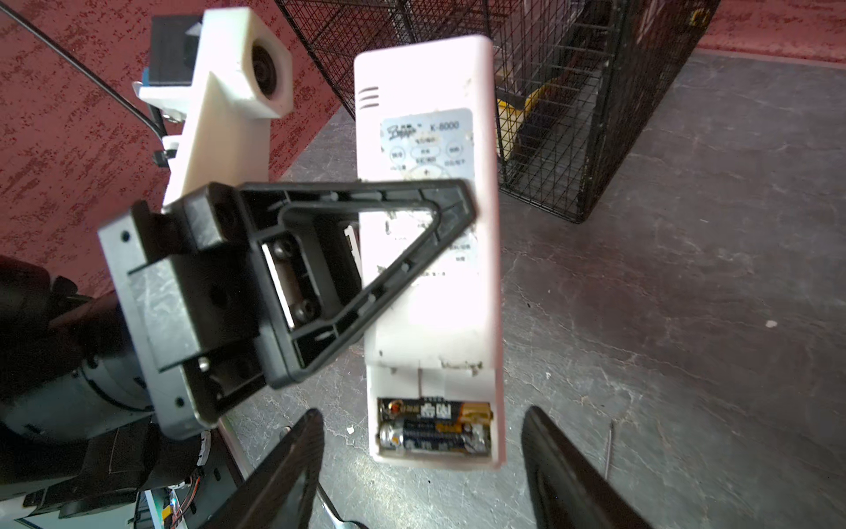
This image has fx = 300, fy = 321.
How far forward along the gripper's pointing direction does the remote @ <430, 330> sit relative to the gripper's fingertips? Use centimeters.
2.6

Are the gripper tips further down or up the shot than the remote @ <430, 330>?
down

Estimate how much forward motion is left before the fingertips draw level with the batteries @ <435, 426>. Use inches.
0.5

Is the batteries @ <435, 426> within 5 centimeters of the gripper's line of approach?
yes

